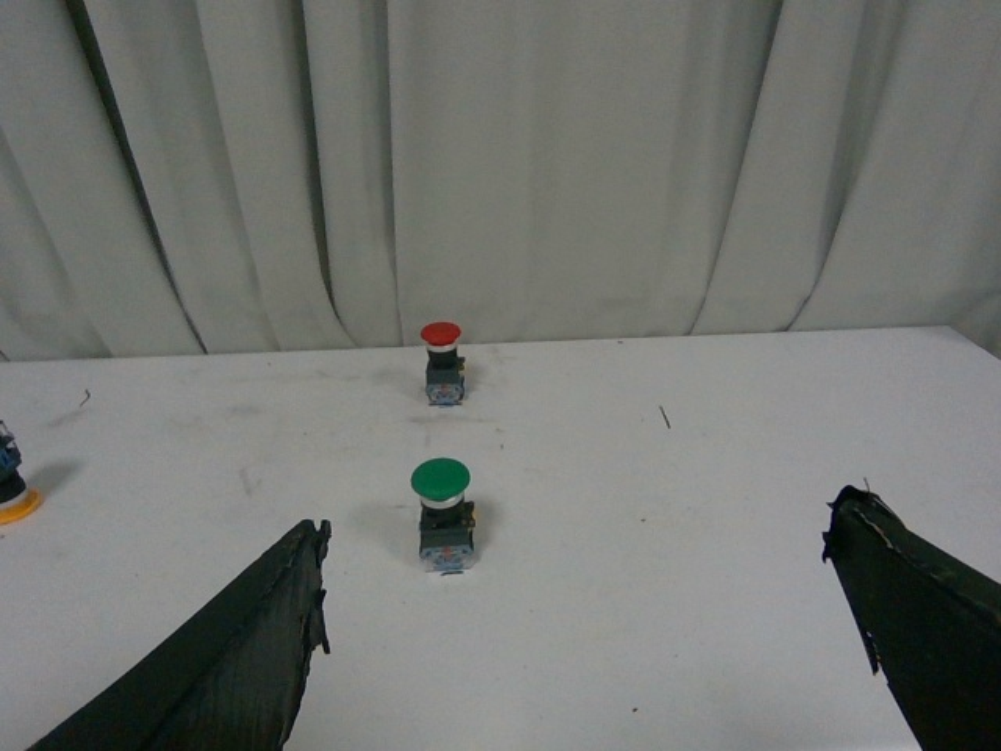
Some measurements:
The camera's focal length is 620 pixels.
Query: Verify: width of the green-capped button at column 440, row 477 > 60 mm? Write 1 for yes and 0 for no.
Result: 0
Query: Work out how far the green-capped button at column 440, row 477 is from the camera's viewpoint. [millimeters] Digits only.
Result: 397
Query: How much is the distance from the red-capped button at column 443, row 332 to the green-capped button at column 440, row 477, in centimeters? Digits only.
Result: 21.4
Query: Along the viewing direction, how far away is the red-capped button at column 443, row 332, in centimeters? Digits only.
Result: 58.1
